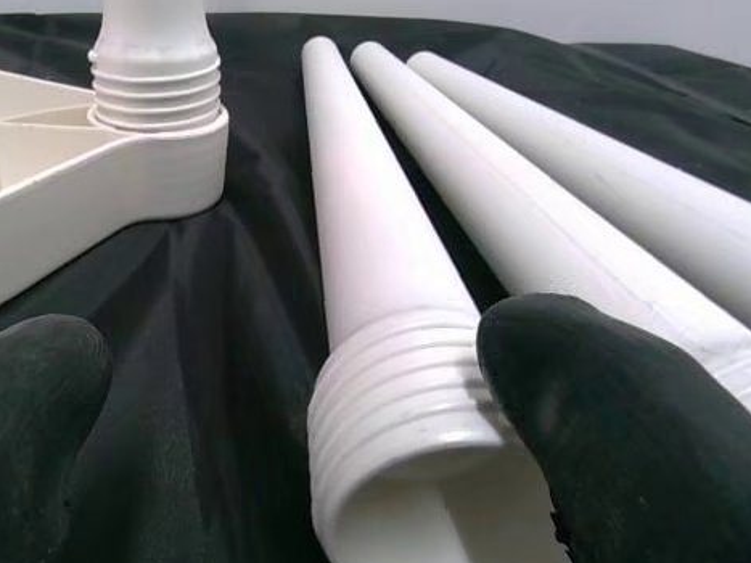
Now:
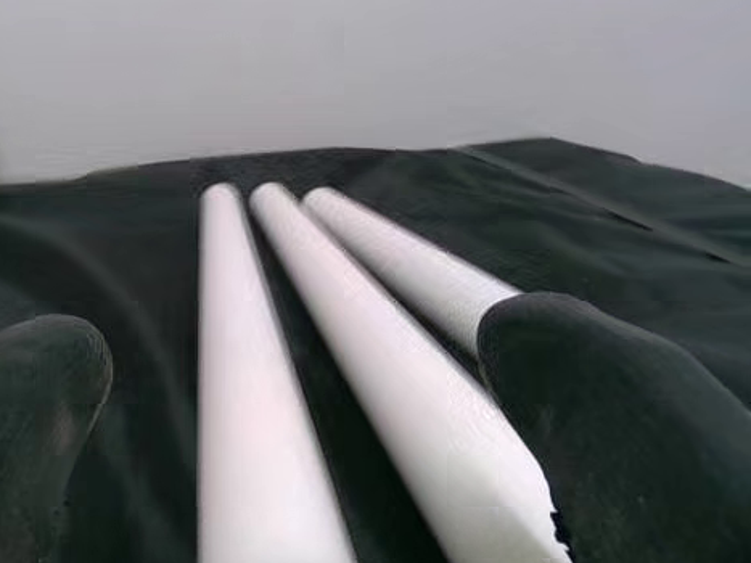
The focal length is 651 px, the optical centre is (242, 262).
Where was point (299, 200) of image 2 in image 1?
[404, 61]
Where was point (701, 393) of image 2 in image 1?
on the gripper
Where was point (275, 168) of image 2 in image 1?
[378, 30]
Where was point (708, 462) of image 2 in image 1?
on the gripper
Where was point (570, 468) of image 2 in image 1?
on the gripper
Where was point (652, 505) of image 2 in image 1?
on the gripper
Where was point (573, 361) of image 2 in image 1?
on the gripper
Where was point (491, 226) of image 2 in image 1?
[604, 108]
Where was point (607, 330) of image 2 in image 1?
on the gripper
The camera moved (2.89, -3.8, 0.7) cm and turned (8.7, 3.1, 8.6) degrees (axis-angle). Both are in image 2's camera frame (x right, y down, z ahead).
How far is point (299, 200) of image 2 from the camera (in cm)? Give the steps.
Match in image 1: (404, 61)
Lens distortion: small
Corrected for the turn = (404, 61) rotated by (-8.7, -3.1, -8.6) degrees = (339, 148)
Disparity in y = 148 − 200 = -52 px
Pixels from centre = 148 − 262 = -114 px
Depth = (focal length × move down − pixels from centre × move ahead) ÷ disparity = (651 × (-3.8) − (-114) × 0.7) ÷ (-52) = (-2473.8 − (-79.8)) ÷ (-52) = -2394 ÷ (-52) = 46.0 cm
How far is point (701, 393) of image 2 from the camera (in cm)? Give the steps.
Match in image 1: it moves with the camera, so can't triangulate
Estimated depth ≈ 6.5 cm
